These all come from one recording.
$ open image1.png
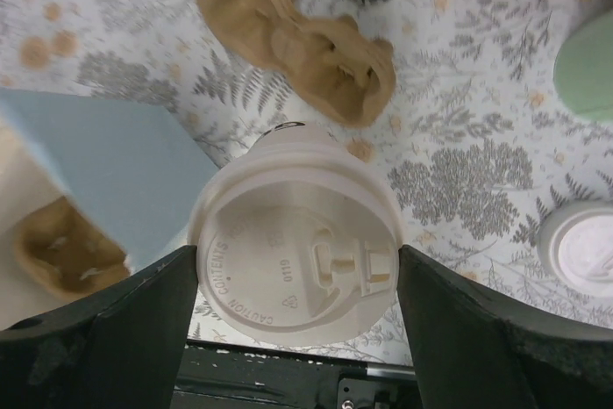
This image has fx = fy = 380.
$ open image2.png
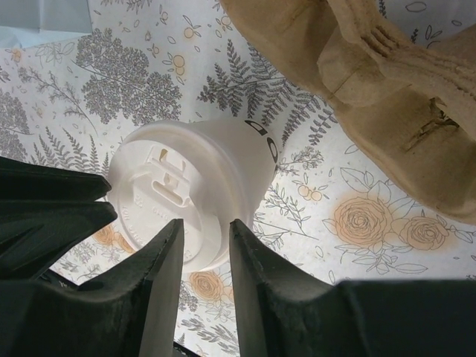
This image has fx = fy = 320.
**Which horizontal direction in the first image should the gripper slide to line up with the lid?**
right

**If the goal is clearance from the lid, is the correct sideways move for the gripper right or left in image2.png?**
right

